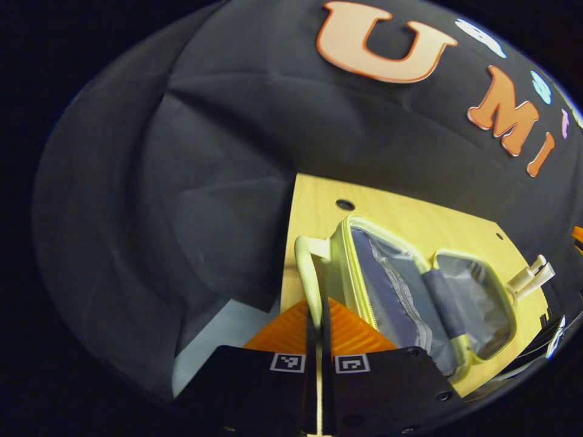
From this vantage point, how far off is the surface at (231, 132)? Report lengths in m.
0.462 meters.
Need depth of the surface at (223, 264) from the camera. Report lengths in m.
0.693 meters.
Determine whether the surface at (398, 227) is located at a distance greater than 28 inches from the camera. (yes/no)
No.
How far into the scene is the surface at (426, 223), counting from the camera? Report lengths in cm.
51.2 centimeters.
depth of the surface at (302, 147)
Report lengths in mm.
525 millimeters.
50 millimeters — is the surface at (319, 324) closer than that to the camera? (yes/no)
No.
